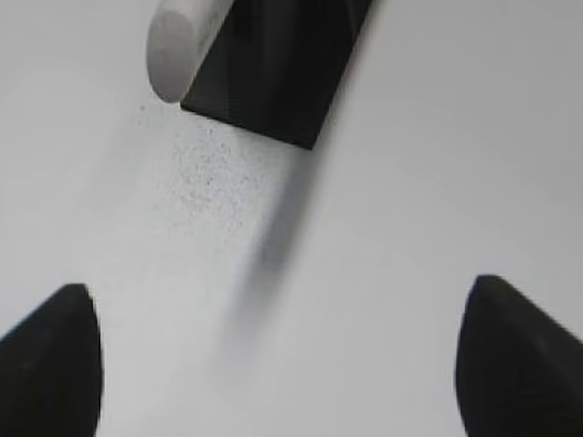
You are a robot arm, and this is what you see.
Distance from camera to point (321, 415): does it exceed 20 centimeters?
Yes
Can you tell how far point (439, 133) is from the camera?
Estimated at 40.0 centimeters.
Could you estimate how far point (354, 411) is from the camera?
It's roughly 33.3 centimeters from the lens.
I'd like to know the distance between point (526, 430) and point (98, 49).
Best guess: 37.7 centimeters.
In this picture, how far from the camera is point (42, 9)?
Approximately 43.3 centimeters.
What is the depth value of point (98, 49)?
It's roughly 42.1 centimeters from the lens.
